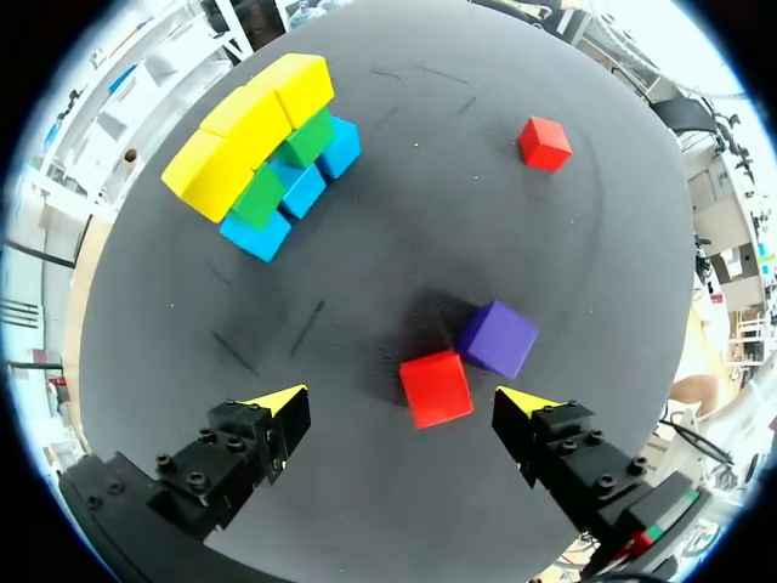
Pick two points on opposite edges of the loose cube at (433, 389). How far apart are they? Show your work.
Physical span ≈ 3.0 cm
Edges: (405, 398), (466, 380)
Apparent span = √((466 − 405)² + (398 − 380)²) = 64 px
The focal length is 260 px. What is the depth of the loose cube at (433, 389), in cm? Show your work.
Distance = focal length × physical span ÷ apparent span = 260 × 3.0 ÷ 64 = 12.2 cm
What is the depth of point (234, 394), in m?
0.14
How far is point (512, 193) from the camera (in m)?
0.16
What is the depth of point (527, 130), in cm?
14.9
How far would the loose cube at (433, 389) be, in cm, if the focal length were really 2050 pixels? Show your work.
Distance = focal length × physical span ÷ apparent span = 2050 × 3.0 ÷ 64 = 96.1 cm
